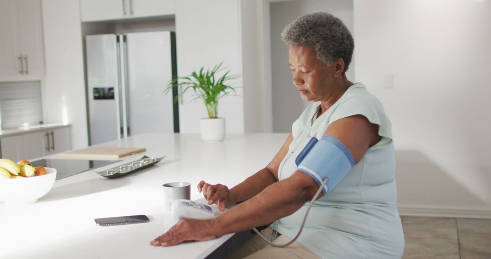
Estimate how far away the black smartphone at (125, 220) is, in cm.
123.2
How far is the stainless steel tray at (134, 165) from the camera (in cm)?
188.1
